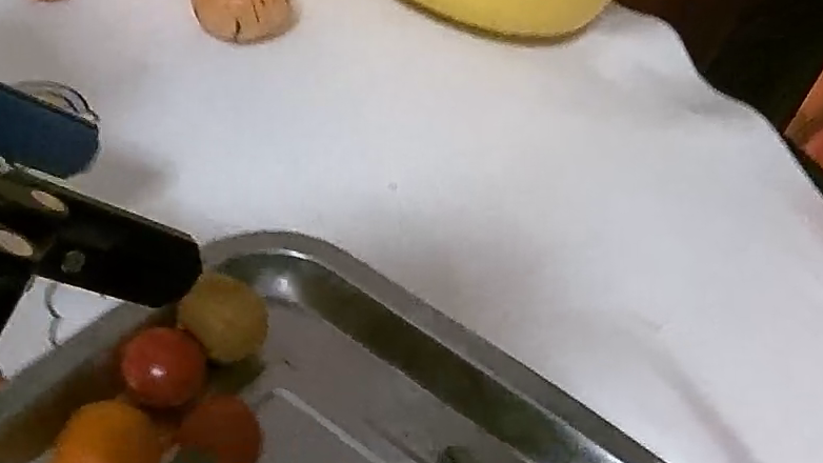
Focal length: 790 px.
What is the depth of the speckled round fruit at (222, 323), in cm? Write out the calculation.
Real span ≈ 2.3 cm
Edge pixels: (204, 346), (251, 288)
Apparent span = √((251 - 204)² + (346 - 288)²) = 75 px
Distance = focal length × real span / apparent span = 790 × 2.3 / 75 = 24.2 cm
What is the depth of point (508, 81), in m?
0.407
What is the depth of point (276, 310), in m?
0.266
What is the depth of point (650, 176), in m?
0.380
